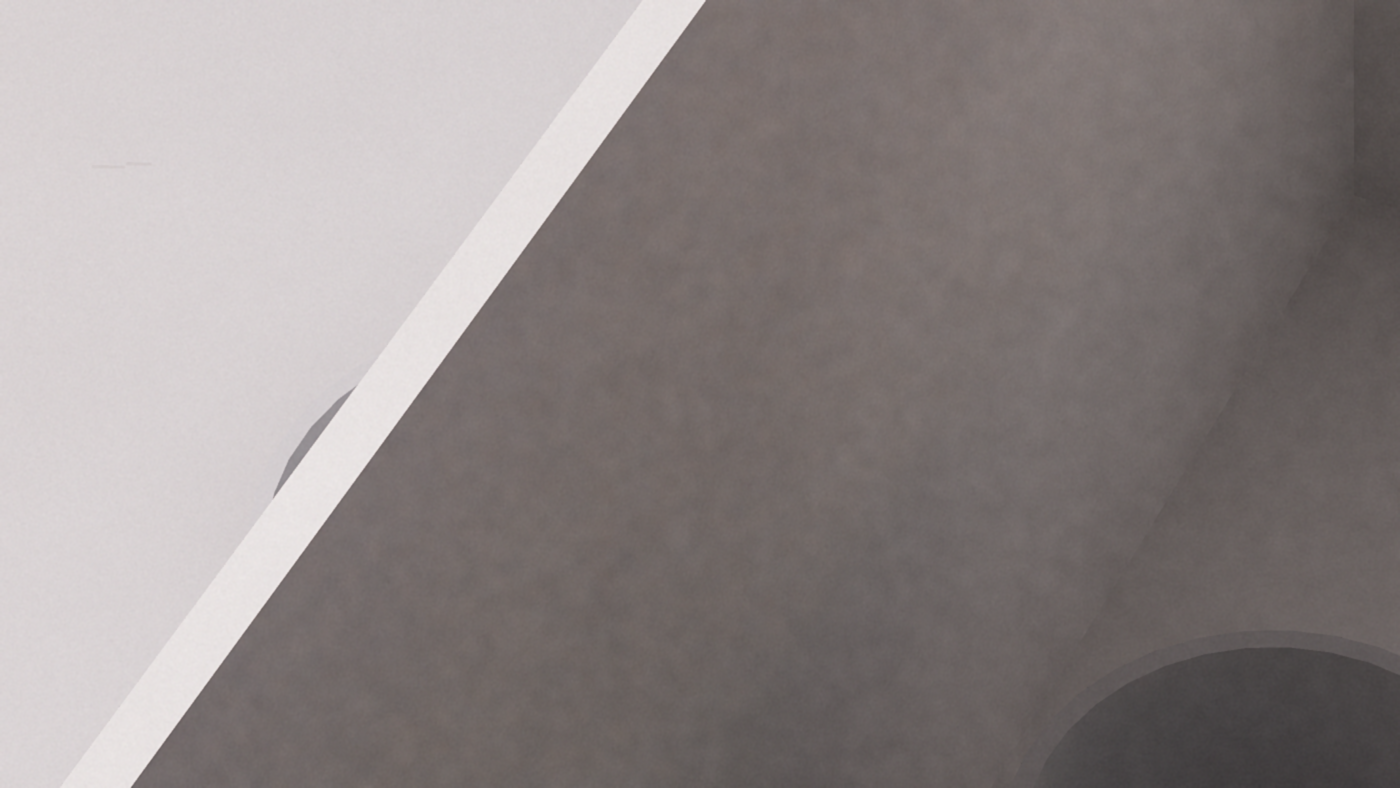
Input: In this picture, how far from the camera is the spot at (674, 242)?
1: 19.1cm
2: 70.5cm
3: 36.7cm
4: 135.4cm
Output: 2
Input: Estimate how far from the lens the spot at (1021, 63) is.
1: 79.5cm
2: 134.3cm
3: 47.1cm
Output: 1
Input: Find the distance between the spot at (857, 535) and the camera.
1: 37.5cm
2: 79.4cm
Output: 2
Input: The spot at (366, 38) — depth?
1: 100.9cm
2: 158.0cm
Output: 1
Input: between the spot at (704, 166) and the spot at (1119, 299) which is further from camera
1: the spot at (1119, 299)
2: the spot at (704, 166)
Output: 1
Input: Need depth of the spot at (484, 490) from the camera.
1: 99.6cm
2: 67.6cm
Output: 2
Input: How far would I have to move to get from the spot at (674, 242) to the spot at (1119, 299) in a straight line?
1: 5.1cm
2: 9.4cm
3: 17.4cm
Output: 3
